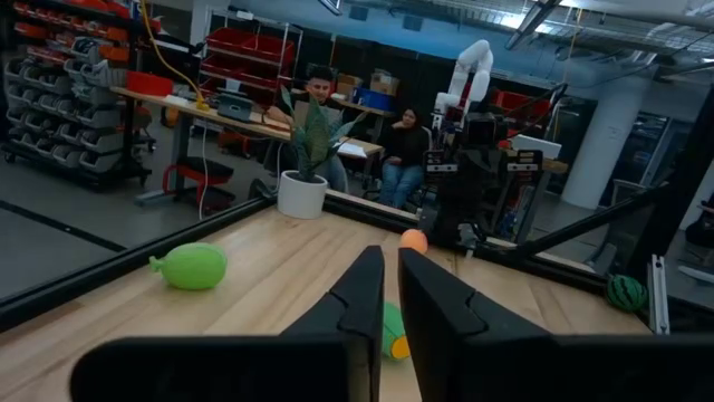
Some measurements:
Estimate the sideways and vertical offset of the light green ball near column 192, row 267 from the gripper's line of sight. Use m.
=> 0.200m left / 0.151m down
